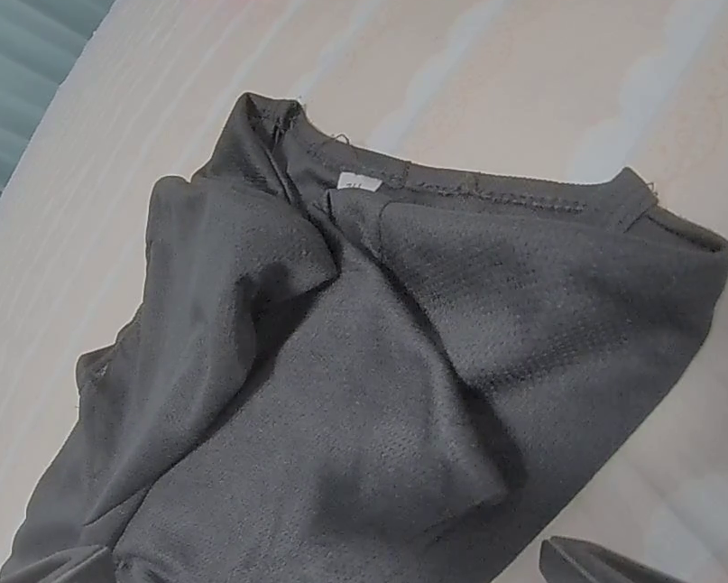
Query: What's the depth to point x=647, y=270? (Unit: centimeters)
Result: 8.8
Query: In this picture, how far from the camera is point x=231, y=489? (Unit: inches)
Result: 5.7
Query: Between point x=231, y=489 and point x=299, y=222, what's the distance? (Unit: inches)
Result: 3.6
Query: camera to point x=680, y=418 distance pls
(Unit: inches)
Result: 3.4
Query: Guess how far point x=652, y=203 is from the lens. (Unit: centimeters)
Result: 10.1
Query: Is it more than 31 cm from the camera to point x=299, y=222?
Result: no
